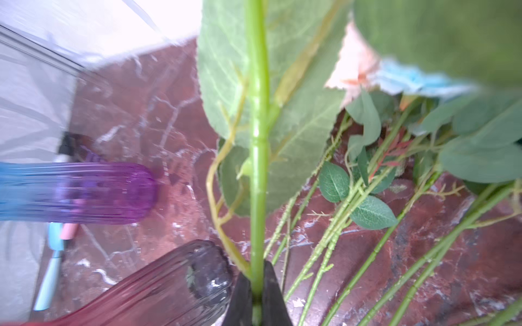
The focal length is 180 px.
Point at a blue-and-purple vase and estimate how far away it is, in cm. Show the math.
Position in the image: (84, 192)
Edges: (78, 223), (79, 162)
Size in the image = sqrt((79 - 78)^2 + (223 - 162)^2) = 61 px
Actual size ≈ 8.4 cm
Depth = focal length * actual size / size in the image = 180 * 8.4 / 61 = 24.8 cm
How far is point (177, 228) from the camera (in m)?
0.324
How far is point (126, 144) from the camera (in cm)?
41.5
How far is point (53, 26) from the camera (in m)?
0.441
